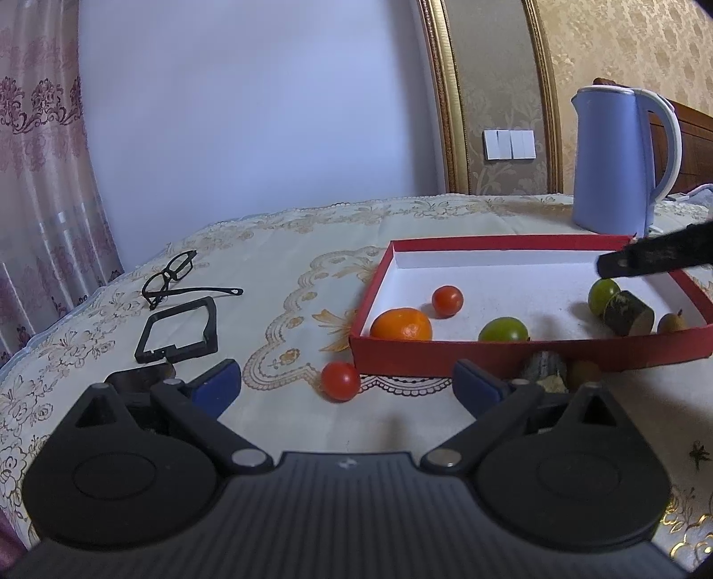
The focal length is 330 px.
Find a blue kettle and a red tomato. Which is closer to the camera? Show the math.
Blue kettle: at (617, 192), depth ≈ 36.1 cm
Red tomato: at (340, 378), depth ≈ 21.0 cm
Compare the depths: 21.0 < 36.1
Closer to the camera: red tomato
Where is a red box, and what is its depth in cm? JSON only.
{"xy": [538, 280], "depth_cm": 30.9}
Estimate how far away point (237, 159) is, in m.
0.978
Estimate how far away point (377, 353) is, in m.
0.222
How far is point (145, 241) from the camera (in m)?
1.086
